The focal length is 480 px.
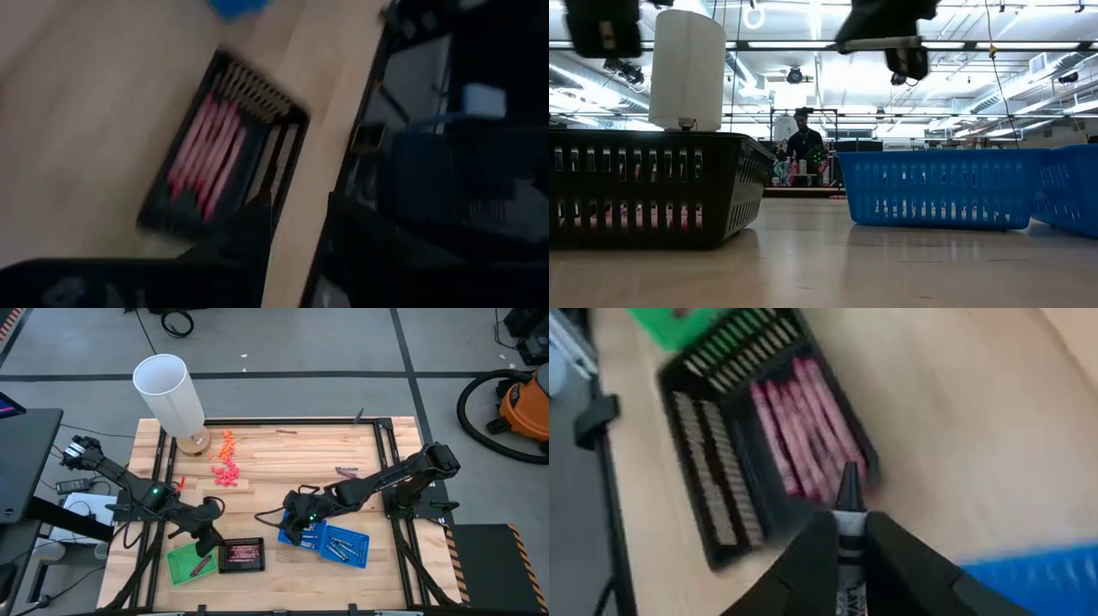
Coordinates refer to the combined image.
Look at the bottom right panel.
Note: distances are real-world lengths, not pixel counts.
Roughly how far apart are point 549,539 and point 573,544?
0.508ft

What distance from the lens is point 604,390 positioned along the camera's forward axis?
0.448m

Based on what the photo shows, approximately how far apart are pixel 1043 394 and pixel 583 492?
5.867ft

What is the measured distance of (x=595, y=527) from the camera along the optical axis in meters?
1.646

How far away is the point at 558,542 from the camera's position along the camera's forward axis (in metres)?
1.732

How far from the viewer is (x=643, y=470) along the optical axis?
1.286 ft

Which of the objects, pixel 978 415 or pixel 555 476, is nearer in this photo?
pixel 978 415

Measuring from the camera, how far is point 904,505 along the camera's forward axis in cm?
27.5

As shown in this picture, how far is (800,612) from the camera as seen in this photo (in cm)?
6.2

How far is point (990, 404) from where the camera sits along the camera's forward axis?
26.5 cm

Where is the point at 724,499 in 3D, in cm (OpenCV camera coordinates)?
(-6.2, 2.3, 29.9)

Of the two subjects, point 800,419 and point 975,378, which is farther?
point 800,419

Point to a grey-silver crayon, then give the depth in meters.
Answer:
(849, 564), 0.099 meters

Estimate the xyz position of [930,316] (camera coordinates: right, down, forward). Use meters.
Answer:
(0.066, -0.090, 0.297)

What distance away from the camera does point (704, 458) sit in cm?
30.9

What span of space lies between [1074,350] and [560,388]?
216.6 cm

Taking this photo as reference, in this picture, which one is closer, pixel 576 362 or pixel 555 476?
pixel 576 362

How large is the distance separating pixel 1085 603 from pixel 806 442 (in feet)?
0.567
